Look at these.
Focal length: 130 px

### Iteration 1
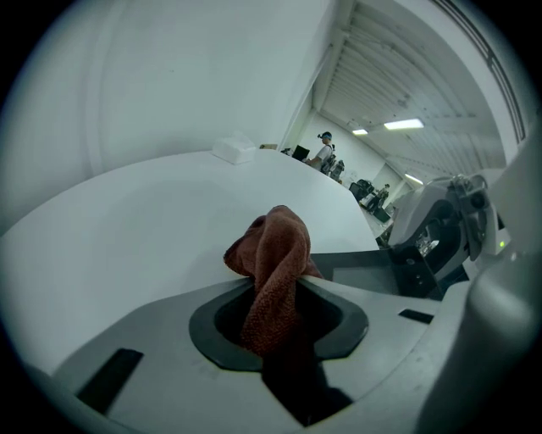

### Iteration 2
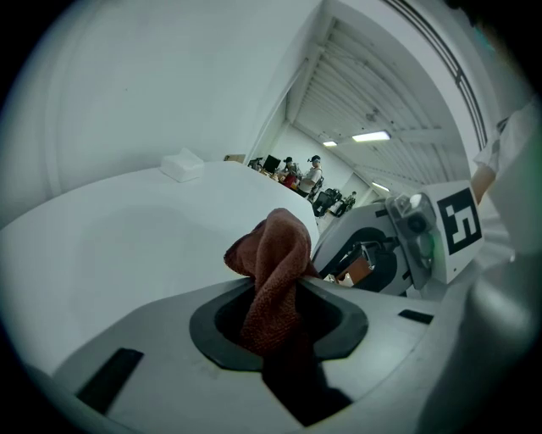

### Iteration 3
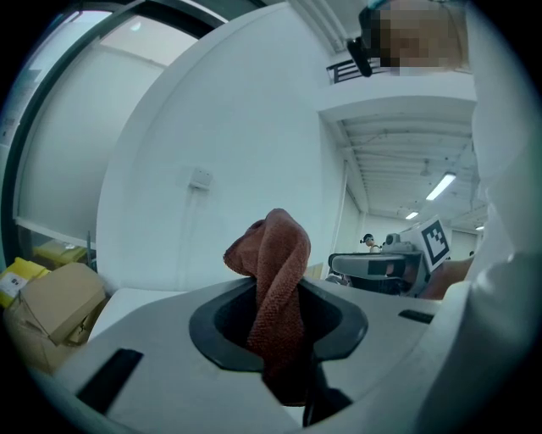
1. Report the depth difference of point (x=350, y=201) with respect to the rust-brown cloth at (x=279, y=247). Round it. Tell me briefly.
Depth difference is 308 centimetres.
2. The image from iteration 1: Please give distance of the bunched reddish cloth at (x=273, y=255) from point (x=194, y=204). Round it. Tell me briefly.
Around 15 centimetres.
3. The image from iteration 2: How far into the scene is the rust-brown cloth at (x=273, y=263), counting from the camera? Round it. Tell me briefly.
About 10 centimetres.
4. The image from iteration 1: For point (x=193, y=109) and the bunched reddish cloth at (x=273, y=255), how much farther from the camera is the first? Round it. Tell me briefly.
Approximately 19 centimetres.
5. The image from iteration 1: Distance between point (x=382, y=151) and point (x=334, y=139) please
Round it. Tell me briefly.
Approximately 183 centimetres.
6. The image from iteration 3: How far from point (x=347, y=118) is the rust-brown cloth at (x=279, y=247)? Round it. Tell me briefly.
Straight line: 162 centimetres.
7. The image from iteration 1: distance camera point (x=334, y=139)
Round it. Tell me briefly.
Point (x=334, y=139) sits about 386 centimetres away.
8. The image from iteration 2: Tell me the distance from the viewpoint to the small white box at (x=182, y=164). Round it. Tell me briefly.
29 centimetres from the camera.
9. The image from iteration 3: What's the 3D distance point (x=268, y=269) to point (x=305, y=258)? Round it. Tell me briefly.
Straight line: 3 centimetres.
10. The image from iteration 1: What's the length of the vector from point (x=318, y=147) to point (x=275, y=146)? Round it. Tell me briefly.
About 334 centimetres.
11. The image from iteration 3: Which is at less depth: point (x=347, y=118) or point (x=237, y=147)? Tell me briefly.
The closer one is point (x=237, y=147).
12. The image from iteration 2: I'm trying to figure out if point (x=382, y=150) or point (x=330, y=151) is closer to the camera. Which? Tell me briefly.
The closer one is point (x=382, y=150).
